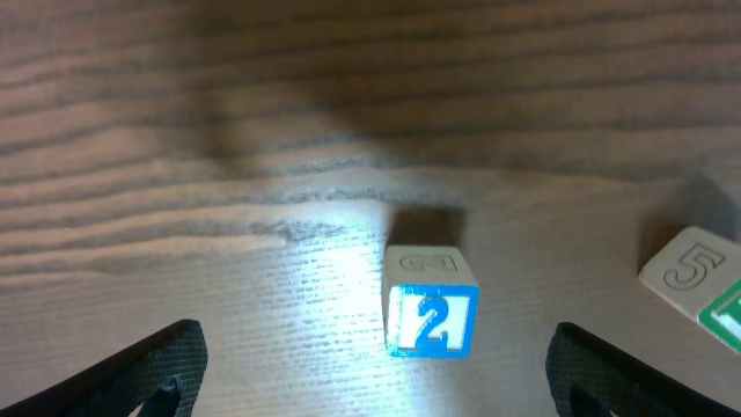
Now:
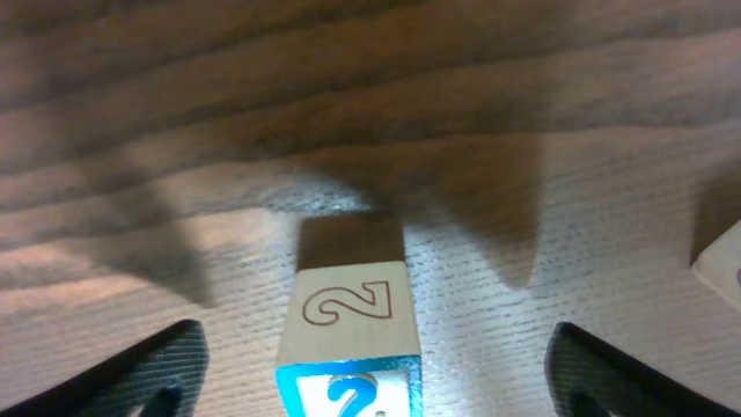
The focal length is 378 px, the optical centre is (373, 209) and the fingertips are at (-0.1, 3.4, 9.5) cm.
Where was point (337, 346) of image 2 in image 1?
[427, 279]
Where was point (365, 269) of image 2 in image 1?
[435, 249]
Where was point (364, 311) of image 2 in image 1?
[439, 267]
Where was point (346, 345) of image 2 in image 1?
[433, 279]
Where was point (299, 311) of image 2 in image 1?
[396, 263]
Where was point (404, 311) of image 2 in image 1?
[464, 268]
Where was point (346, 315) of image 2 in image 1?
[428, 268]
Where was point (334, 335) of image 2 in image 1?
[423, 275]
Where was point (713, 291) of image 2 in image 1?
[654, 293]
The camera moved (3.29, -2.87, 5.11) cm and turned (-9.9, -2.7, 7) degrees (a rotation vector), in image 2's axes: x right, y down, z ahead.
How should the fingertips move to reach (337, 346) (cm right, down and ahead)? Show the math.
Match in image 1: (427, 279)
Lens distortion: small
Corrected for the turn = (427, 279) rotated by (9.9, 2.7, -7) degrees = (448, 205)
Shift in y = 205 - 346 = -141 px
Pixels from centre = 205 - 209 = -4 px
Depth = (focal length · move down - pixels from centre · move ahead) / shift = (378 · (-2.87) - (-4) · 5.11) / (-141) = (-1084.86 - (-20.44)) / (-141) = -1064.42 / (-141) = 7.5 cm
Right of the camera = (x - centre x) · depth / focal length = (337 - 373) · 7.5 / 378 = -0.7 cm
Down from the camera = (y - centre y) · depth / focal length = (346 - 209) · 7.5 / 378 = 2.7 cm
From the fingertips = (right, down, depth) - fingertips = (-0.7, 2.7, 7.5) - (-0.1, 3.4, 9.5) = (-0.6, -0.7, -2.0) cm
Between the fingers? maybe
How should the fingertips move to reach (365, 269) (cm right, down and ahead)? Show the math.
Match in image 1: (435, 249)
Lens distortion: small
Corrected for the turn = (435, 249) rotated by (9.9, 2.7, -7) degrees = (454, 175)
Shift in y = 175 - 269 = -94 px
Pixels from centre = 175 - 209 = -34 px
Depth = (focal length · move down - pixels from centre · move ahead) / shift = (378 · (-2.87) - (-34) · 5.11) / (-94) = (-1084.86 - (-173.74)) / (-94) = -911.12 / (-94) = 9.7 cm
Right of the camera = (x - centre x) · depth / focal length = (365 - 373) · 9.7 / 378 = -0.2 cm
Down from the camera = (y - centre y) · depth / focal length = (269 - 209) · 9.7 / 378 = 1.5 cm
From the fingertips = (right, down, depth) - fingertips = (-0.2, 1.5, 9.7) - (-0.1, 3.4, 9.5) = (-0.1, -1.9, 0.2) cm
Between the fingers? maybe
